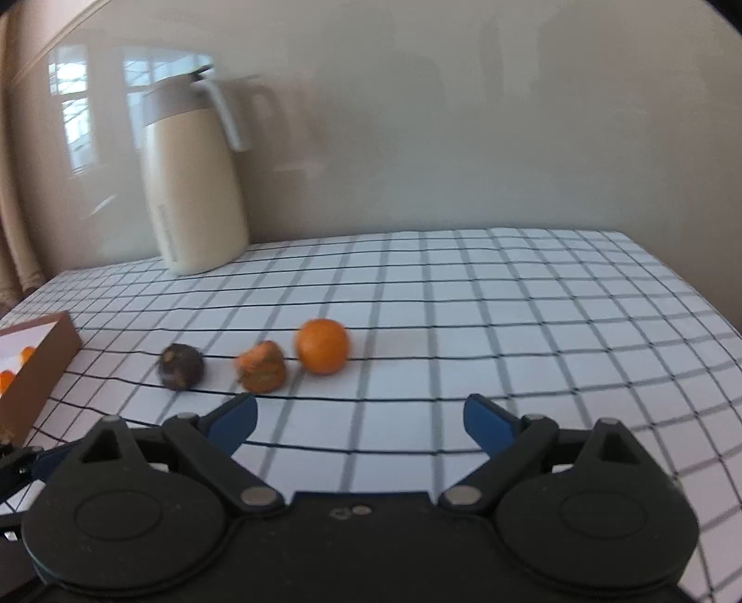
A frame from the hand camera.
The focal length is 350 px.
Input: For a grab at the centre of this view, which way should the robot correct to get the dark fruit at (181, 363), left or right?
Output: left
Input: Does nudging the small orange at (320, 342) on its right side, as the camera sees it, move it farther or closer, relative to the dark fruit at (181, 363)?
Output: closer
